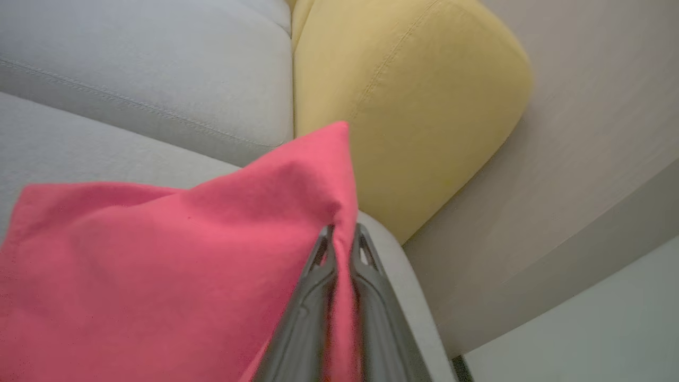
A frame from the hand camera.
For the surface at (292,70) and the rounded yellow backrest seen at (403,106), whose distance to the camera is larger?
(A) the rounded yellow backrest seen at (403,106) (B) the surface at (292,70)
(B) the surface at (292,70)

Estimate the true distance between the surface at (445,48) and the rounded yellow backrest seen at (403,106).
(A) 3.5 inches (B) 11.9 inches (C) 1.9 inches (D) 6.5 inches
(A) 3.5 inches

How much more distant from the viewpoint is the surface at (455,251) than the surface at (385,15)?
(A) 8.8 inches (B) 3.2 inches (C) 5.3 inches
(C) 5.3 inches

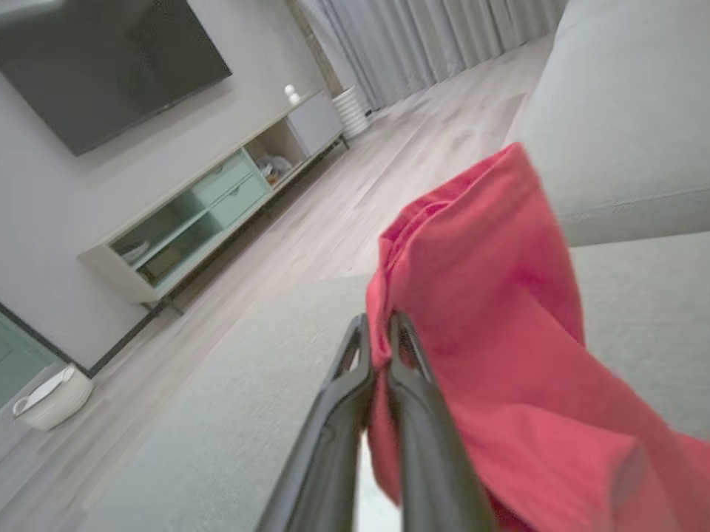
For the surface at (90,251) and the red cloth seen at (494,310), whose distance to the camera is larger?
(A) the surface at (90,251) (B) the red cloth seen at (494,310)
(A) the surface at (90,251)

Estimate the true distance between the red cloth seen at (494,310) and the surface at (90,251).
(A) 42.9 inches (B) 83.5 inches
(B) 83.5 inches

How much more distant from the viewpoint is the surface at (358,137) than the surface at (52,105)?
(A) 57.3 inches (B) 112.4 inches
(A) 57.3 inches

